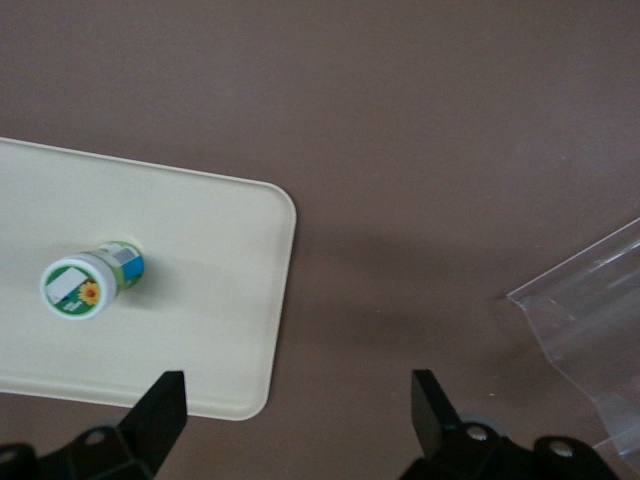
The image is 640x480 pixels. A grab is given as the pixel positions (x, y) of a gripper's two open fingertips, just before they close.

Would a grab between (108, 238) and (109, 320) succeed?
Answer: Yes

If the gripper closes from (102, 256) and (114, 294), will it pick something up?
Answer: No

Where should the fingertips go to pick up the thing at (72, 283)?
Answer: [[68, 243], [117, 315]]

